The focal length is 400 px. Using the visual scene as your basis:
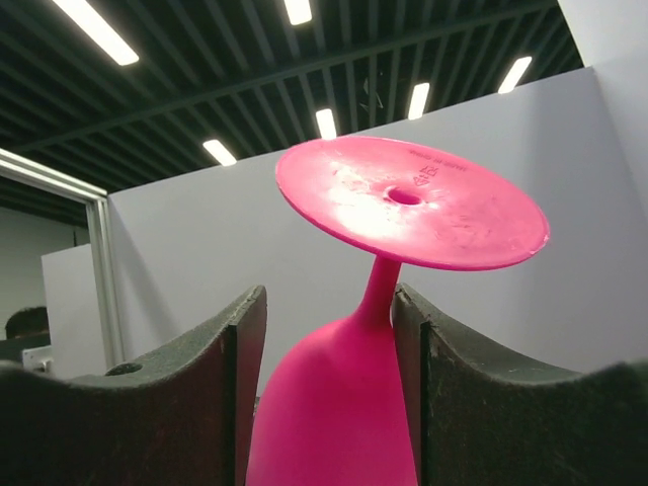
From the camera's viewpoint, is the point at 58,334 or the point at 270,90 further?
the point at 270,90

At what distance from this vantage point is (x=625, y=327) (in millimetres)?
700

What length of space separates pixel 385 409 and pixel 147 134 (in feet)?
11.18

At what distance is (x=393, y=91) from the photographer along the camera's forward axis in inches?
122.29

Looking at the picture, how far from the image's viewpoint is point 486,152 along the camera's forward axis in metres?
0.77

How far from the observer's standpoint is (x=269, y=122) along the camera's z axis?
331.1cm

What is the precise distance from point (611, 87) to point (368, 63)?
7.587ft

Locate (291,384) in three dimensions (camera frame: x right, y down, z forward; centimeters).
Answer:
(-1.6, 5.3, 15.5)

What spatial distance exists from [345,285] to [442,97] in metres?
3.01

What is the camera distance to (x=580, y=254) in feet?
2.37

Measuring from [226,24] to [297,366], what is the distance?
264.1 cm

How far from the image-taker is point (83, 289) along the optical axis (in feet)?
3.59

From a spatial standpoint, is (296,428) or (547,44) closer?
(296,428)

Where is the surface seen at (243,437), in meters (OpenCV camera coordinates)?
(-0.024, 0.052, 0.109)

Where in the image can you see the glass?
(344, 405)

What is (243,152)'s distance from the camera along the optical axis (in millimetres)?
3610

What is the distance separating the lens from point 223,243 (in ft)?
2.72

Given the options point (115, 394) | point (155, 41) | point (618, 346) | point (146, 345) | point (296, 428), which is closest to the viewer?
point (115, 394)
